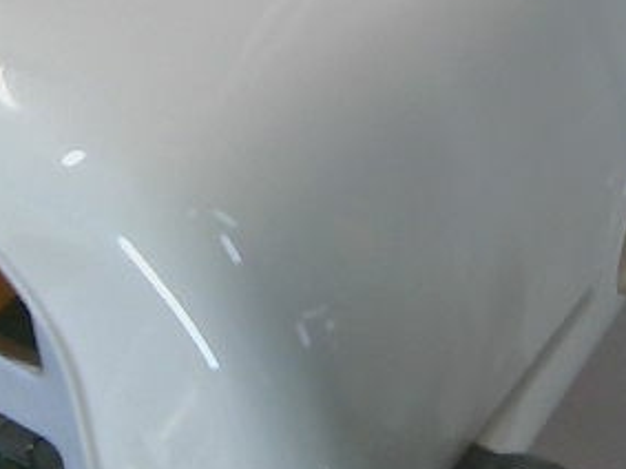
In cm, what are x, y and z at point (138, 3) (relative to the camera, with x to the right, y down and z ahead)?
(-2.6, -3.5, 15.8)

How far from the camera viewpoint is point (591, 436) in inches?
12.72

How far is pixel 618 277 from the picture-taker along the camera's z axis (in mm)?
210

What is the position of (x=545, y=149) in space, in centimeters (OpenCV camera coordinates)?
(4.0, -1.5, 17.3)

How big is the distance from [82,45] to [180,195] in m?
0.031

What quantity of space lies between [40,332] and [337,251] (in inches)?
2.00

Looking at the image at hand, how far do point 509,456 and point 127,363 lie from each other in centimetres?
6.3

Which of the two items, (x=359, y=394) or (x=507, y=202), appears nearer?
(x=359, y=394)

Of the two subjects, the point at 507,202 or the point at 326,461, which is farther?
the point at 507,202

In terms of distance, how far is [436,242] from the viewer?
0.153 m

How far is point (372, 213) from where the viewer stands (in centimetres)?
14.5

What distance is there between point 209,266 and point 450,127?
0.154 feet

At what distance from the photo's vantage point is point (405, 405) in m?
0.150

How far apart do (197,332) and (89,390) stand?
2.7 centimetres

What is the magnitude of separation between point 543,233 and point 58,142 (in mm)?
83

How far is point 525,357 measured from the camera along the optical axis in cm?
17.9

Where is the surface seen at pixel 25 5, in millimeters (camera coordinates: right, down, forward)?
(-43, -34, 156)

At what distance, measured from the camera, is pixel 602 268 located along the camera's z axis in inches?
7.89

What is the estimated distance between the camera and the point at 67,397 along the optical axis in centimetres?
16.8

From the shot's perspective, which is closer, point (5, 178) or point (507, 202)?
point (5, 178)

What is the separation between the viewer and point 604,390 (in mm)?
311
